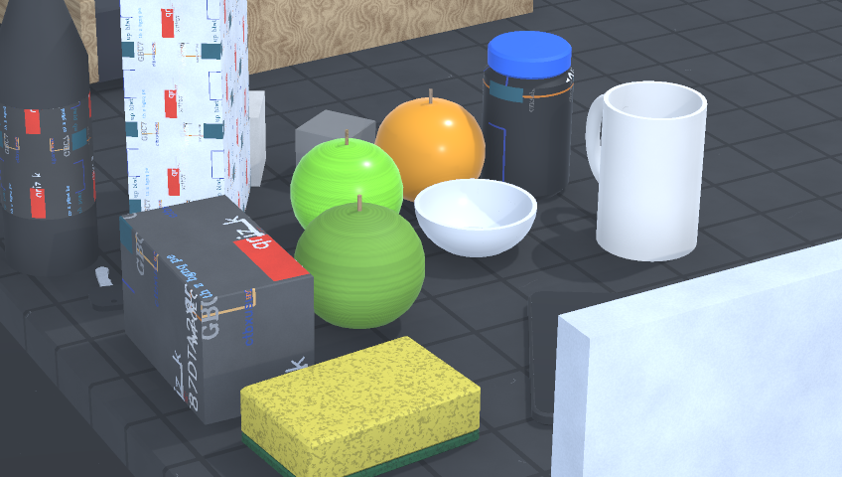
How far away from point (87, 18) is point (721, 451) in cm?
93.4

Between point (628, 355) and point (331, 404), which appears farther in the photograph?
point (331, 404)

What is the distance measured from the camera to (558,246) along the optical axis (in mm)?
1463

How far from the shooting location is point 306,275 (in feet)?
4.080

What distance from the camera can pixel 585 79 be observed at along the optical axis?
1.732m

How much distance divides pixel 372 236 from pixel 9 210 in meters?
0.248

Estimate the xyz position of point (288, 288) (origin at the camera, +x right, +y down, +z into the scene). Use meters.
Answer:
(-0.074, 0.028, 1.239)

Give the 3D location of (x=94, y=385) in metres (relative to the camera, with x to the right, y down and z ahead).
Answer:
(-0.190, 0.085, 1.289)

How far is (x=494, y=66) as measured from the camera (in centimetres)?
149.4

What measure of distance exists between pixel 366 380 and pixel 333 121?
1.164 ft

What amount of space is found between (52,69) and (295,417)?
11.96 inches

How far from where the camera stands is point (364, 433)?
3.892 feet

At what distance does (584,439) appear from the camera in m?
0.788

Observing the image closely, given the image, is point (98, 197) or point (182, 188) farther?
point (98, 197)

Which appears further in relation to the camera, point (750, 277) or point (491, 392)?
point (491, 392)

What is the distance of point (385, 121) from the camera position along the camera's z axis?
150.3cm

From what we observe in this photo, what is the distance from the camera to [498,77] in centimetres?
149.5
